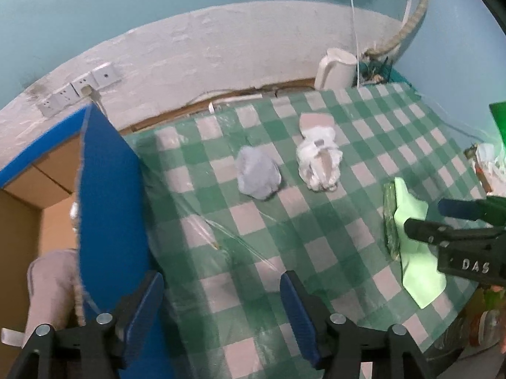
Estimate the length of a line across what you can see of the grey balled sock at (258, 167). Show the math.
Physical size ≈ 5.6 cm
Edge pixels: (257, 146), (260, 200)
Apparent size = √((260 − 257)² + (200 − 146)²) = 54 px
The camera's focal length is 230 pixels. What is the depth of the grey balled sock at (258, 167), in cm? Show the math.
Distance from the camera = focal length × physical size ÷ apparent size = 230 × 5.6 ÷ 54 = 23.9 cm
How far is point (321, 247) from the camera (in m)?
0.23
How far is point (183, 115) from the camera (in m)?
0.83
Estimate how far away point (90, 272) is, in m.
0.12
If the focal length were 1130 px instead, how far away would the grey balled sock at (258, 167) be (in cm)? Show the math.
Distance from the camera = focal length × physical size ÷ apparent size = 1130 × 5.6 ÷ 54 = 117.2 cm
